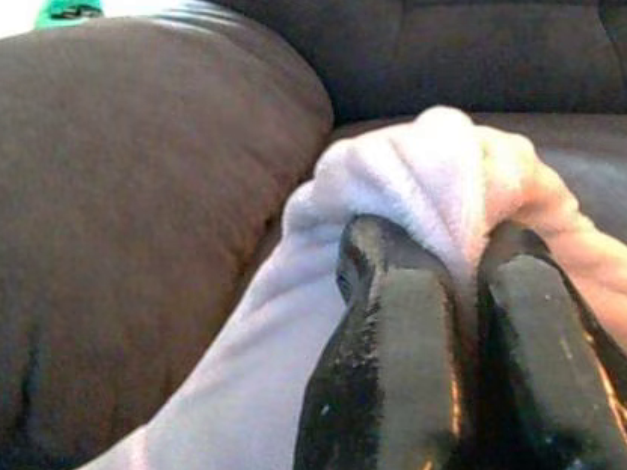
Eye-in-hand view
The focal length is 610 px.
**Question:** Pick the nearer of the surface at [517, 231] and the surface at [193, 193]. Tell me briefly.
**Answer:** the surface at [517, 231]

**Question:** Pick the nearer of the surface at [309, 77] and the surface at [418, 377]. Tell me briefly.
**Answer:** the surface at [418, 377]

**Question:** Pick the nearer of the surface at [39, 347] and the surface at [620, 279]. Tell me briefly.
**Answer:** the surface at [620, 279]

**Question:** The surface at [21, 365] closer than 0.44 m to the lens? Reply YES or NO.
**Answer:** YES.

